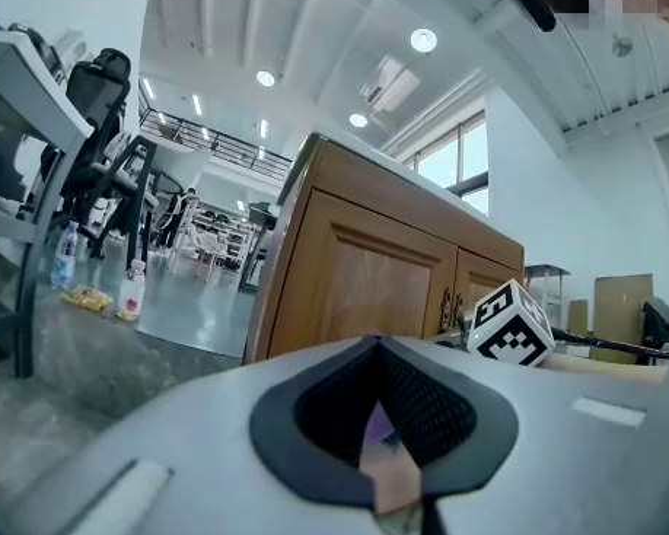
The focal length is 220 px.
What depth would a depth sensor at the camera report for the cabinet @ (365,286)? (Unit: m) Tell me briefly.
Around 0.30 m.
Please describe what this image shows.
A tilted wide-angle view past a gripper shows a brown wooden cabinet in a white, high-ceilinged room, with chairs and bottles on the left and a patterned cube on the right.
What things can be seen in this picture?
A wooden cabinet, a cube with black and white markers, two bottles, a yellow packet, chairs, ceiling lights, windows and part of a gripper.
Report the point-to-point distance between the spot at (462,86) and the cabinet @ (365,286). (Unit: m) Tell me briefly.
The distance is about 5.51 m.
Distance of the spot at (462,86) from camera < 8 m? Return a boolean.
true
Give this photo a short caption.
Gripper view of a bright indoor workspace
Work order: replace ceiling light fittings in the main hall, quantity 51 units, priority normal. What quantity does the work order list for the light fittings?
51 units
